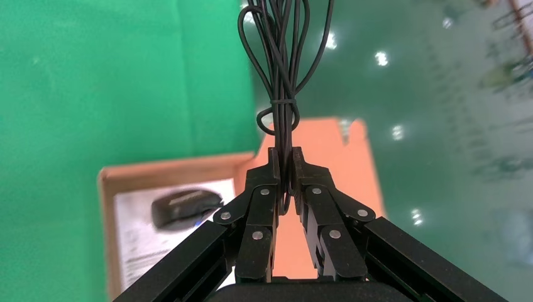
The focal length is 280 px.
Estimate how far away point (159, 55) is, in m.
0.371
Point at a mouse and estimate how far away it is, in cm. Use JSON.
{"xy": [185, 204], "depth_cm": 32.9}
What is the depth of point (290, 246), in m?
0.353
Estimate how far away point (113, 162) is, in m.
0.310
